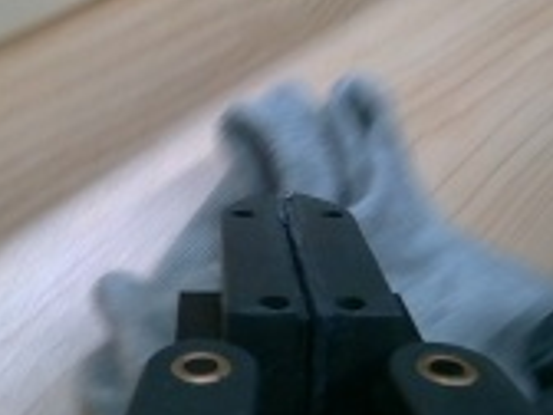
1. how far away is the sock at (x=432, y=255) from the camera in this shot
5.3 in.
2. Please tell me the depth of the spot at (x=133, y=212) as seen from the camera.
5.5 in.
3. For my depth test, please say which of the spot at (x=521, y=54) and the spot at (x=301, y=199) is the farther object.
The spot at (x=521, y=54).
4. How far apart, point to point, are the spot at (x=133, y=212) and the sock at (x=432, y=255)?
2.3 in.
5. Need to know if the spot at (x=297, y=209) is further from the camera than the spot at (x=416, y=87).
No.
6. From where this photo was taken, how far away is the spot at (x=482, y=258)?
5.6 in.
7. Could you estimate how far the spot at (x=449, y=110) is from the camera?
7.1 in.
